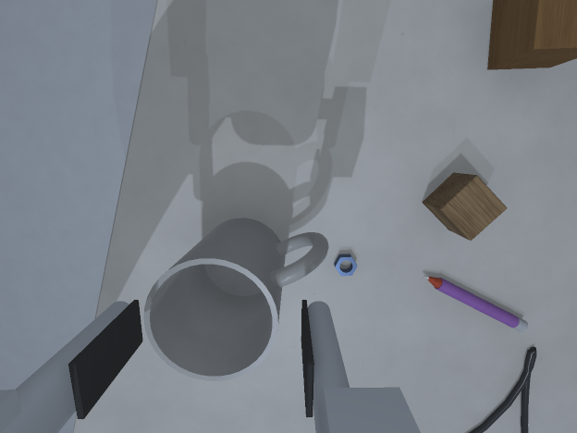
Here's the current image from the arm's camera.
How far in front of the tool tip does the mug @ [225, 303] sit along the gripper's pointing direction, ignoring sideways offset (inches)? No need to be exact. Just the number.
4

Would the gripper have to move left or right to meet the cube @ [549, 27]?
right

What move do the gripper fingers need, in their own frame, to reach the cube @ [464, 204] (inches)? No need to be exact.
6 right, 2 up, 3 forward

Is the cube @ [549, 27] beyond where the jaws end up after a 1 inch advance along their pointing direction?
yes

From where the fingers are now, what move reaches point [448, 410]? Give all three directions. Answer in inches. No need to be exact.
7 right, 6 down, 4 forward

